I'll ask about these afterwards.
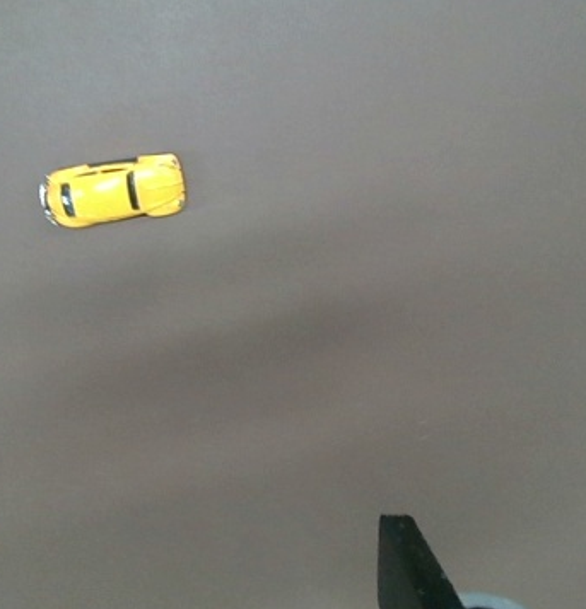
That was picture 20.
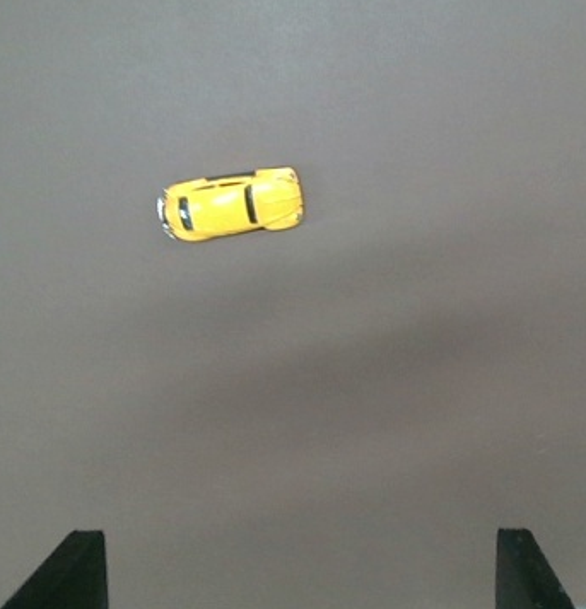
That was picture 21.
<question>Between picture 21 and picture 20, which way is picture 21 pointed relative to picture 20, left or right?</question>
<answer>Left</answer>
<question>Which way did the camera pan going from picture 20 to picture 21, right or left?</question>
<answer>Left</answer>
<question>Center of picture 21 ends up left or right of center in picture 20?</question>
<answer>Left</answer>
